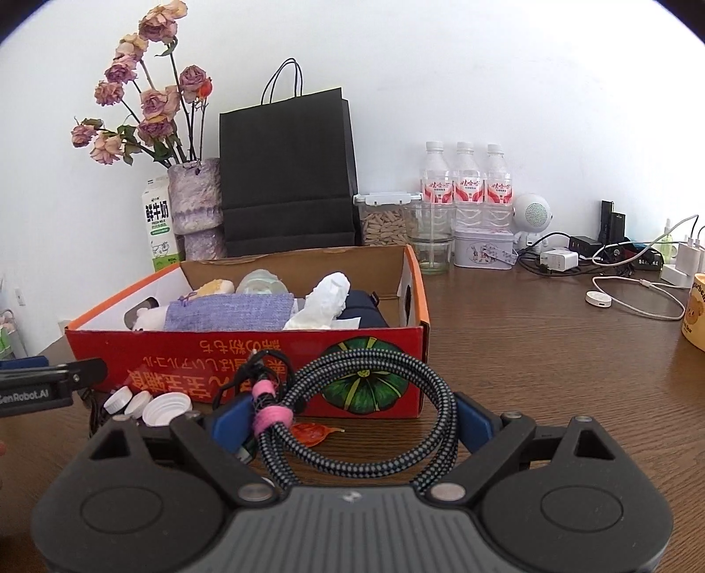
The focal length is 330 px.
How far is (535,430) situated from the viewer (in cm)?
7.8

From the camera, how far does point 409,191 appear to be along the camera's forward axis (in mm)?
635

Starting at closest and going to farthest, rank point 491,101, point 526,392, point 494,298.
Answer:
point 526,392 < point 494,298 < point 491,101

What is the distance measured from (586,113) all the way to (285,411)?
831 mm

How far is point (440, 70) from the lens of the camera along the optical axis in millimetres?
516

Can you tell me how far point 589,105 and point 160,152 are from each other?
37.58 inches

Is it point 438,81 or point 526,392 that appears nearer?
point 526,392

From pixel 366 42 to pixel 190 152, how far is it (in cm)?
43.2

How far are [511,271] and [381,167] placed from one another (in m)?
0.33

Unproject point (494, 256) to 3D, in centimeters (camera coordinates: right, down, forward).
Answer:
(24.4, -10.7, 52.3)

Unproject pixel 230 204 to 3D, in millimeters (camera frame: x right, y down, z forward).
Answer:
(-239, -222, 578)

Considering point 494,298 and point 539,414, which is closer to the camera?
point 539,414

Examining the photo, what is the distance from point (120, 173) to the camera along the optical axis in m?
0.68

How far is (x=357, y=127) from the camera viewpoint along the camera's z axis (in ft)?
1.94

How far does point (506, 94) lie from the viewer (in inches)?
20.24

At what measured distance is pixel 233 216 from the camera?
586mm

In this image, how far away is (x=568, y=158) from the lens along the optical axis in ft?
1.78
